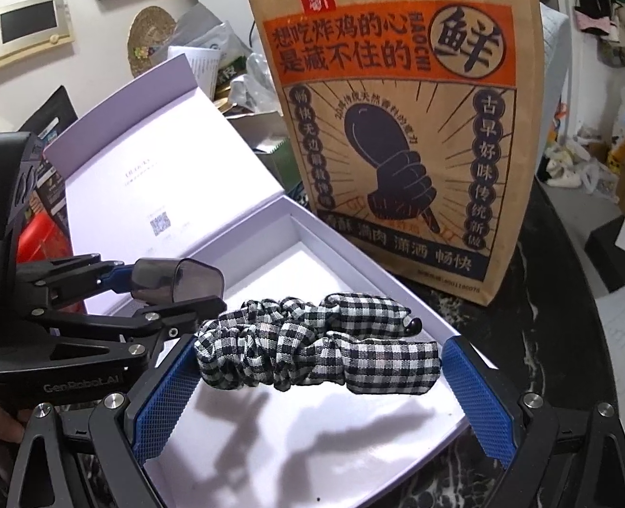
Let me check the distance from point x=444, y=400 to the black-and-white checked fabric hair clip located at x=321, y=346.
around 4.3 in
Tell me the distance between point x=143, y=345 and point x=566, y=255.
around 12.1 in
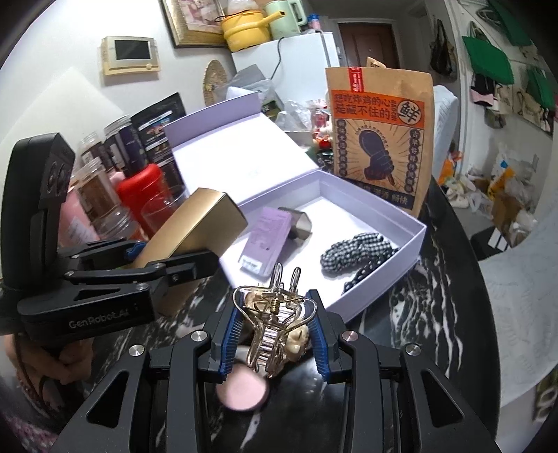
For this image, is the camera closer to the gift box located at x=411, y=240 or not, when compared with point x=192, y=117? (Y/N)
Y
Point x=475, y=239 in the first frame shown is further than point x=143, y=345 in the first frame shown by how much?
around 1.9 in
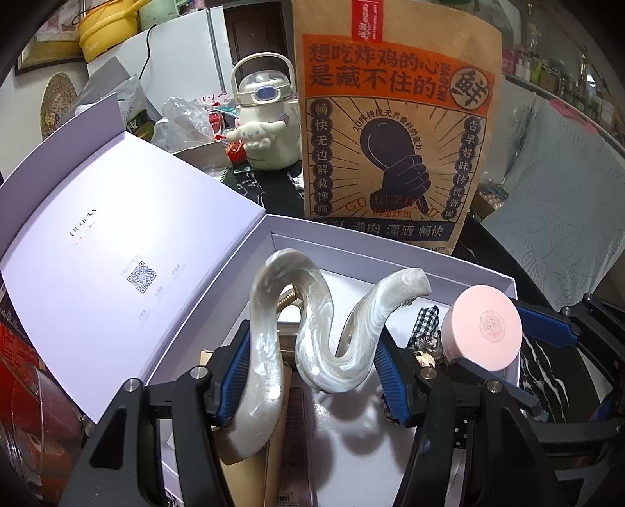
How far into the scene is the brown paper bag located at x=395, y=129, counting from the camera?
around 5.6 in
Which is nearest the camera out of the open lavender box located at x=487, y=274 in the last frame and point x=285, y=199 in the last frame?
the open lavender box located at x=487, y=274 in the last frame
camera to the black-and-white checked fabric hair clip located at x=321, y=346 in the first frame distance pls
around 3.9 in
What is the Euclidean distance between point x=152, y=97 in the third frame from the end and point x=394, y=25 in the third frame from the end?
around 12.8 in
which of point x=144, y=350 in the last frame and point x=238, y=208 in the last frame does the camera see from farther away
point x=238, y=208 in the last frame
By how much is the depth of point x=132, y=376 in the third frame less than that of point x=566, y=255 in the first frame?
3.1 in
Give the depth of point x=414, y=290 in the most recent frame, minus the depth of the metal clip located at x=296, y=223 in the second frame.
-7.3 in
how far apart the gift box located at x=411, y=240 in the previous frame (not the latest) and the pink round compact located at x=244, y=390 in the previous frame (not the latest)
around 9.0 in
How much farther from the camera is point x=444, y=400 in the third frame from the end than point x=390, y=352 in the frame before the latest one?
3.4 in
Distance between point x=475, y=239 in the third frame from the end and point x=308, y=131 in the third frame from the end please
around 5.0 in
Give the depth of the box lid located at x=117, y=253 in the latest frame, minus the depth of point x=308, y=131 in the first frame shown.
-1.9 in
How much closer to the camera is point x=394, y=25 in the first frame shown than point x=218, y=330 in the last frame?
3.0 in
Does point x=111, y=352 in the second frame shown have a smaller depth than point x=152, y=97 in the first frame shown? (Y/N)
Y
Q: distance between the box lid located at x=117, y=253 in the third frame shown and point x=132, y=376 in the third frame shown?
around 3.6 in
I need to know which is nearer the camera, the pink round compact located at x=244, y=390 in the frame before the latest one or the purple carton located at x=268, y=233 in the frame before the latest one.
the pink round compact
